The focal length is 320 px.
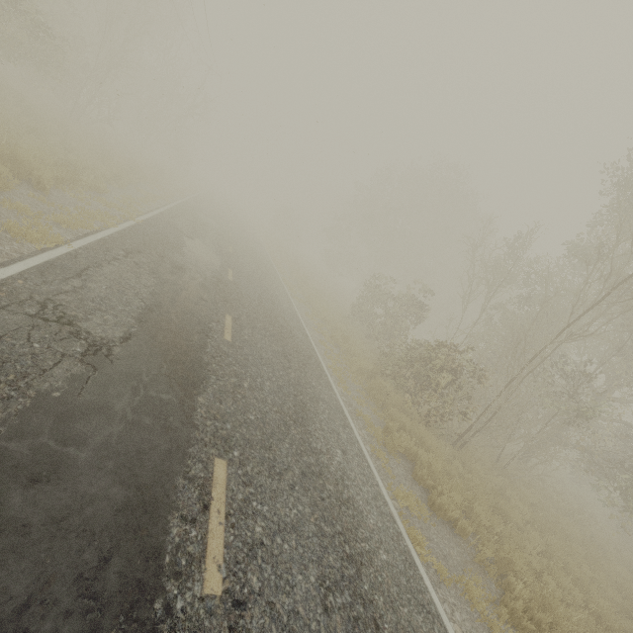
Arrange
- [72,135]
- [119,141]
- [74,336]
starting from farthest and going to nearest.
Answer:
[119,141], [72,135], [74,336]

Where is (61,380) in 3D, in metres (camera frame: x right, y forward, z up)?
(-2.97, 3.69, -0.74)

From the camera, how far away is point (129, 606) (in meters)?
2.36

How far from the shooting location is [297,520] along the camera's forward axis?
4.07 meters

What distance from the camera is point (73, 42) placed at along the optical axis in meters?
19.1

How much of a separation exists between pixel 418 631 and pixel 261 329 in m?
7.03

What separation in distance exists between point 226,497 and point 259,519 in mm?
471

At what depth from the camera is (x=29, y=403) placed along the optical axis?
3229mm

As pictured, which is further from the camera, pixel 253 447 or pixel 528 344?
pixel 528 344

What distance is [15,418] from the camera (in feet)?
9.90

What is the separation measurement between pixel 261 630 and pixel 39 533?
1998 mm

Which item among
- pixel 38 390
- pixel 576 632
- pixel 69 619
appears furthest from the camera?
pixel 576 632

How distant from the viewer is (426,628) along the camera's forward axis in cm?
402

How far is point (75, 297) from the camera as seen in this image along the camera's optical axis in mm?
5211

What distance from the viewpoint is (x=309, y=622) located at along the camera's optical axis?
122 inches

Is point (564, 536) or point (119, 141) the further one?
point (119, 141)

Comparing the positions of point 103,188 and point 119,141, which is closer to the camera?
point 103,188

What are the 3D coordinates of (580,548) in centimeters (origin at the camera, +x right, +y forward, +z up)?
(869, 1043, -764)

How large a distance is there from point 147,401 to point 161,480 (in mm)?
1190
